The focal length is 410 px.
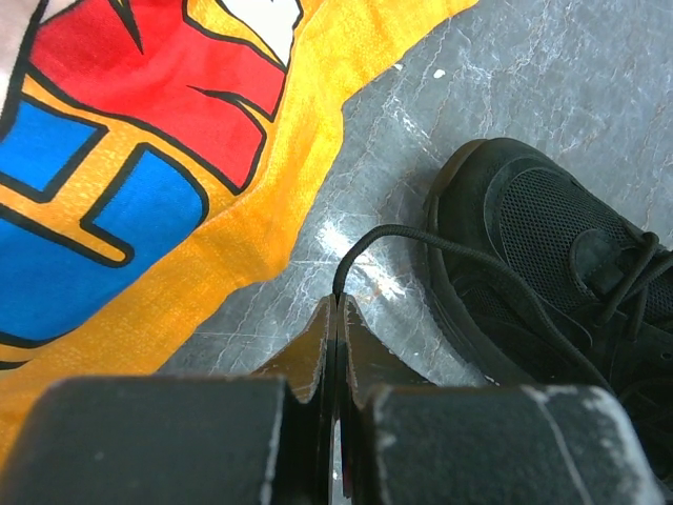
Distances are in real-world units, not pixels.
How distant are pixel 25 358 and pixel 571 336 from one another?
0.687 ft

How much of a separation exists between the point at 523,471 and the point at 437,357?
0.221m

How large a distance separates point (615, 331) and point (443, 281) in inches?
3.18

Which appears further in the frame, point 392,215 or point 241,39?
point 392,215

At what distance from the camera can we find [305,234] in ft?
0.720

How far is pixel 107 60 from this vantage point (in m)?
0.104

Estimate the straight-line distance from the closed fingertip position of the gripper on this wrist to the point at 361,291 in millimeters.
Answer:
80

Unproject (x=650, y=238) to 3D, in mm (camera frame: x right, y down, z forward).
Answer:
(140, -7, 186)

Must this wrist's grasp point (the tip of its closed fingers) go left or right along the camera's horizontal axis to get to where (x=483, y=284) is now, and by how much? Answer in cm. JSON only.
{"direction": "right", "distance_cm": 6.9}

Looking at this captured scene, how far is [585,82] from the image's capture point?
286mm

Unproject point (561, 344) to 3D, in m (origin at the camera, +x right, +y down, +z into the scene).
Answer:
(0.105, 0.044, 0.197)

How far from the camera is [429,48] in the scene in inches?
9.74

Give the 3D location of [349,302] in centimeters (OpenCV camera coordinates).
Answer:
(0.2, 1.6, 13.8)

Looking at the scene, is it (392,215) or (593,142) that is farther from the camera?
(593,142)

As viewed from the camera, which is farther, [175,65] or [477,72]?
[477,72]

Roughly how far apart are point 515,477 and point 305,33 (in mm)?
191

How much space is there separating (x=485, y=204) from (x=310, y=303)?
0.100 metres

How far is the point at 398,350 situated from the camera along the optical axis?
23.4cm

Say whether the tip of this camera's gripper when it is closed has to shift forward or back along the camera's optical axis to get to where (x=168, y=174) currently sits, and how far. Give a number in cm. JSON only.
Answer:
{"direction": "back", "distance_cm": 4.2}

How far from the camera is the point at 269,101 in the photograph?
14.1 cm

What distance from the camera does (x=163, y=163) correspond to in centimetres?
10.6

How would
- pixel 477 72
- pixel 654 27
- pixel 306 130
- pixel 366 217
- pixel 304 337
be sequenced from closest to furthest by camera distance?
pixel 304 337 < pixel 306 130 < pixel 366 217 < pixel 477 72 < pixel 654 27

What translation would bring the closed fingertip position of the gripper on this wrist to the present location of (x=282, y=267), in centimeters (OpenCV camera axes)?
(-2.3, -1.3, 2.0)

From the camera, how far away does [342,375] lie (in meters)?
0.083

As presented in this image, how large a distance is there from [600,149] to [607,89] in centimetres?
4.5

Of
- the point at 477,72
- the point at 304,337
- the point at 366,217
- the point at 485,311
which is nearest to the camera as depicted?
the point at 304,337

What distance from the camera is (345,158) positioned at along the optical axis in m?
0.228
